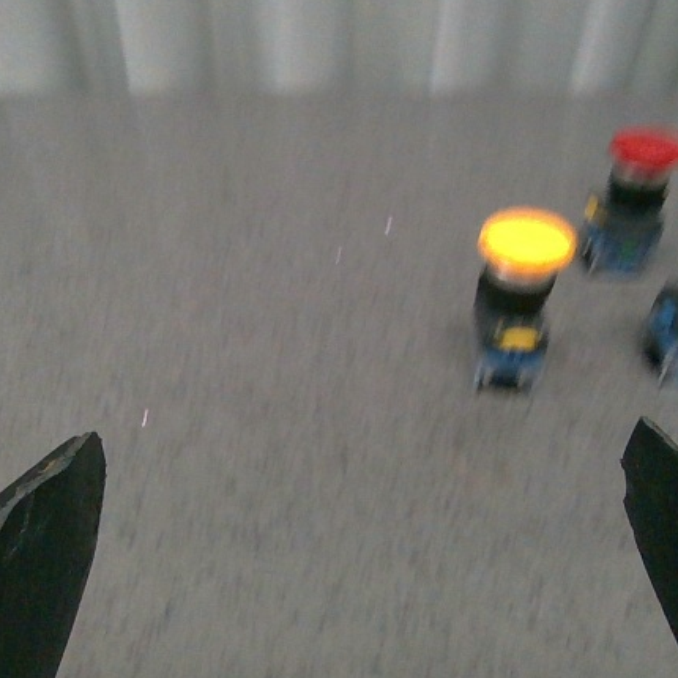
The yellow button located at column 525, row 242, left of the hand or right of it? right
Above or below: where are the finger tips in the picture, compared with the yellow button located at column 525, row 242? below
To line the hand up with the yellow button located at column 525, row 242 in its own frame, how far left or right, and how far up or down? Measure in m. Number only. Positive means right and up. 0.086, -0.033
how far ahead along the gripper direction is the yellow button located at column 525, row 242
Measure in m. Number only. 0.161
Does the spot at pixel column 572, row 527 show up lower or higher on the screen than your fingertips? lower
